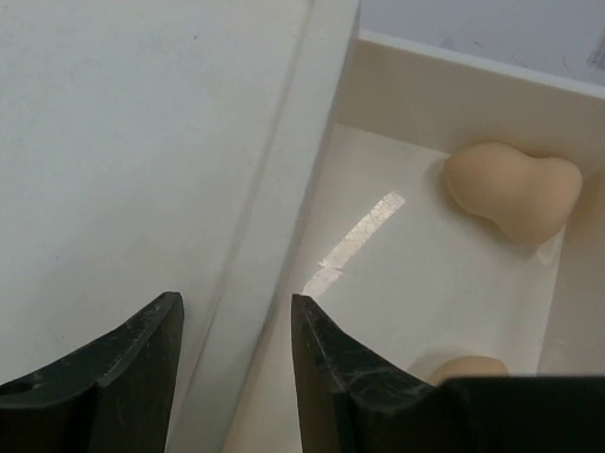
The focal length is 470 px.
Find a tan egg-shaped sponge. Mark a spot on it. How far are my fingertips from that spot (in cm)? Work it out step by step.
Where the fingertips would meet: at (235, 305), depth ~ 14.9 cm
Tan egg-shaped sponge: at (527, 194), depth ~ 19.3 cm
Ahead = object depth - fingertip depth = 19.3 - 14.9 = 4.4 cm
Right of the fingertips ~ 12.0 cm
Down from the fingertips ~ -4.1 cm
Straight-line distance = sqrt(ahead**2 + right**2 + down**2) = sqrt(4.4**2 + 12.0**2 + (-4.1)**2) = 13.4 cm
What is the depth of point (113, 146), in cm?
17.3
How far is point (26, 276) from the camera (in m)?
0.16
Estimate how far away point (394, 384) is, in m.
0.08
